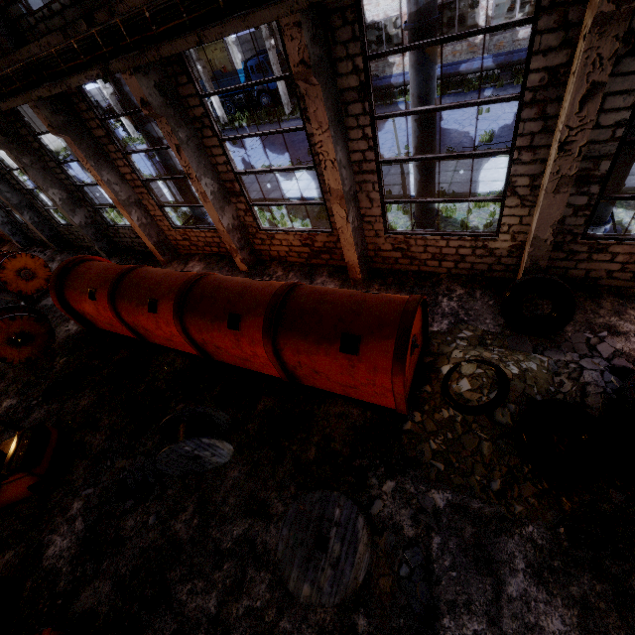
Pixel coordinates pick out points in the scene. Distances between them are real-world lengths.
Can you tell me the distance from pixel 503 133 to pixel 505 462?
608 inches

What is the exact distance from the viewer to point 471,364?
6.71 meters

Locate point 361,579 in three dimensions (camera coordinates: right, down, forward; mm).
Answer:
(665, 3952, 4781)

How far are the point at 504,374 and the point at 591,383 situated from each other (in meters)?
1.71

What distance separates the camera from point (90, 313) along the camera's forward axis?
36.0 feet

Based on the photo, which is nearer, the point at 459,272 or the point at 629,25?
the point at 629,25

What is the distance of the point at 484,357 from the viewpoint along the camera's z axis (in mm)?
6871

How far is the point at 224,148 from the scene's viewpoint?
9148 millimetres

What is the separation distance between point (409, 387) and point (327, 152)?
18.3 ft

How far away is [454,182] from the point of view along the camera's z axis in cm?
1319

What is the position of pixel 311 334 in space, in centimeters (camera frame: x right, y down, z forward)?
(-14, 37, 669)

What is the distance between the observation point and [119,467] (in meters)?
7.76

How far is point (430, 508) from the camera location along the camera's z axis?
18.9 feet

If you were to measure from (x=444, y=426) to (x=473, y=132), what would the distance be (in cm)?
1562

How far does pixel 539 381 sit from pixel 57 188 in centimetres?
1865

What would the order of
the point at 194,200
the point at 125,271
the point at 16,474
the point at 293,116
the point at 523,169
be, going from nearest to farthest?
the point at 523,169
the point at 16,474
the point at 125,271
the point at 194,200
the point at 293,116

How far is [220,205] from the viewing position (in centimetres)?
1023

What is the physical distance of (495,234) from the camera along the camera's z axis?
788 cm

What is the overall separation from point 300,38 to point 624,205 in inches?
430

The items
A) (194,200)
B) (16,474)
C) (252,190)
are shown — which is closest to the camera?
(16,474)

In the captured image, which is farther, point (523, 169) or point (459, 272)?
point (459, 272)

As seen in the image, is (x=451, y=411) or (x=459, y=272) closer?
(x=451, y=411)

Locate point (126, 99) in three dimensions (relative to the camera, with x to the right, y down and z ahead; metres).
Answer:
(-6.28, -7.16, 10.44)
